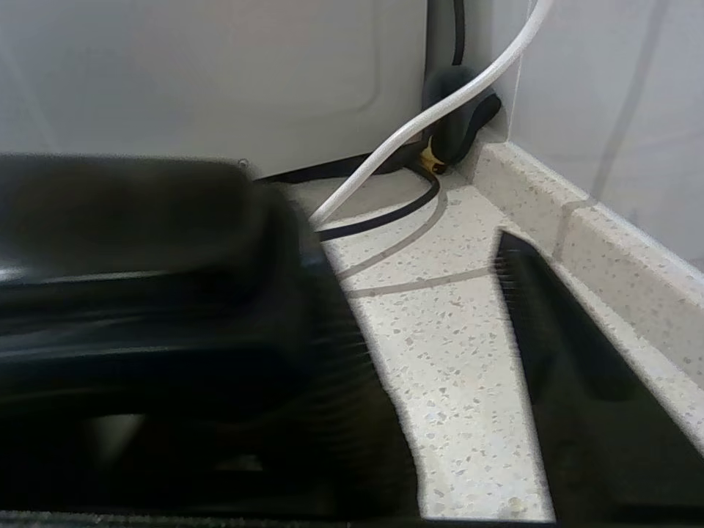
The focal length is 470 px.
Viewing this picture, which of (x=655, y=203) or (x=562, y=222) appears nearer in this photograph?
(x=655, y=203)

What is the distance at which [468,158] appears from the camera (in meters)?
0.39

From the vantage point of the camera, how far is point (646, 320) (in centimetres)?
26.0

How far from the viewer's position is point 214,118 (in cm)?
33.5

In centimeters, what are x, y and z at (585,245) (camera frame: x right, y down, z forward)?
(14.5, -1.1, 29.1)

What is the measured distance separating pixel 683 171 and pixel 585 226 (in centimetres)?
6.2

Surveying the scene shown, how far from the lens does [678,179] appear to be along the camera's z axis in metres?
0.24

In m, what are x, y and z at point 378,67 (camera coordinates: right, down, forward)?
(0.020, -0.147, 0.356)

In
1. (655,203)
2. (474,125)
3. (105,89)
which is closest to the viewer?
(655,203)

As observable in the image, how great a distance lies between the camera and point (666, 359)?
0.825ft

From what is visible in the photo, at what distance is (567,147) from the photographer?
0.30 meters

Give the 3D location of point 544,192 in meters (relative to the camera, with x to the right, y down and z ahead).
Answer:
(0.128, -0.047, 0.314)

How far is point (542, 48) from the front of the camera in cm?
30.3

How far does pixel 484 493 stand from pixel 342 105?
281 mm

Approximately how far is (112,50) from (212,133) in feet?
0.26

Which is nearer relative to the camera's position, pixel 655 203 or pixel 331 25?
pixel 655 203

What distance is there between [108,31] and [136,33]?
0.051 ft

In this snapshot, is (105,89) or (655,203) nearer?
(655,203)

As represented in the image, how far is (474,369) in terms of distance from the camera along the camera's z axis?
25.6 centimetres

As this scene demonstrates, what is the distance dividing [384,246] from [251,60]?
0.15 metres

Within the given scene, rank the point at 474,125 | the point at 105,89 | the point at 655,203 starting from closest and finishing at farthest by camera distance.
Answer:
1. the point at 655,203
2. the point at 105,89
3. the point at 474,125

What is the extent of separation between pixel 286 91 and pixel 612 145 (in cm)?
21.7

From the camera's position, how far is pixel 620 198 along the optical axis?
276 millimetres
